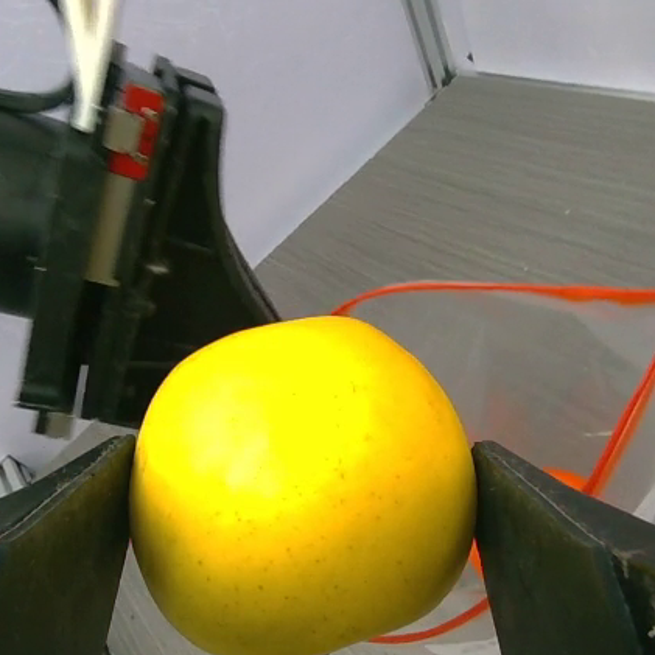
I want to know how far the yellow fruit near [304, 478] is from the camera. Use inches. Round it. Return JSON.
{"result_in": 4}

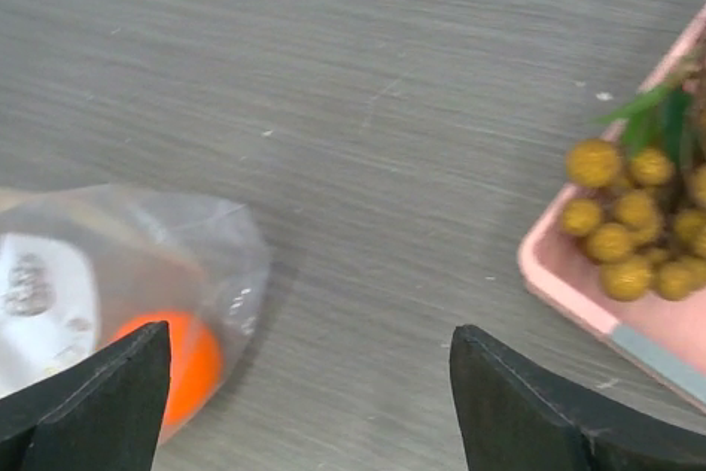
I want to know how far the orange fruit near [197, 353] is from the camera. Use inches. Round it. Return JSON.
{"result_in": 15}

